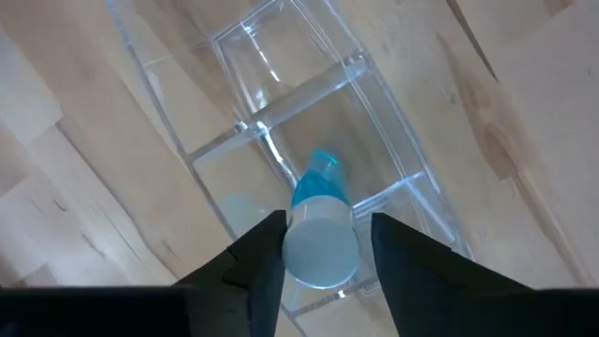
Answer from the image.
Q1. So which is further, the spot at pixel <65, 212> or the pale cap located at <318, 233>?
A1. The spot at pixel <65, 212> is further away.

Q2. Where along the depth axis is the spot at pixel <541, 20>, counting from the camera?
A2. 14.4 cm from the camera.

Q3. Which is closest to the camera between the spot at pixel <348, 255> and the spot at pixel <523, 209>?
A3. The nearer one is the spot at pixel <348, 255>.

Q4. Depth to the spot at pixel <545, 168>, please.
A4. Roughly 16.0 cm.

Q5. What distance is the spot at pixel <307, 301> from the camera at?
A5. The depth is 19.7 cm.

